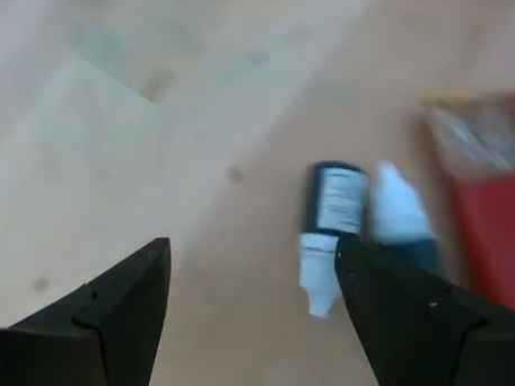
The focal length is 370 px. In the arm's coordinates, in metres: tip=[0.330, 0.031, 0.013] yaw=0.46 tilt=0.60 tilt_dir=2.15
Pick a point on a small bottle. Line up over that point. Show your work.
Small bottle: pixel (337, 187)
Where the gripper would land: (251, 255)
Offset right in the image ≈ 0.028 m
Offset up in the image ≈ 0.021 m
Image right, in the arm's axes = (cos(yaw), sin(yaw)) = (cos(0.46), sin(0.46)) = (0.896, 0.444)
Image up, in the arm's axes = (-sin(yaw), cos(yaw)) = (-0.444, 0.896)
Move = offset right * image right + offset up * image up = 0.028 * (0.896, 0.444) + 0.021 * (-0.444, 0.896) = (0.016, 0.031) m
Target = tip + move = (0.330, 0.031) + (0.016, 0.031) = (0.346, 0.062) m
Distance to move = sqrt(0.016^2 + 0.031^2) = 0.035 m
Lined up before moving (within 0.02 m)? 0.035 >= 0.02, so no
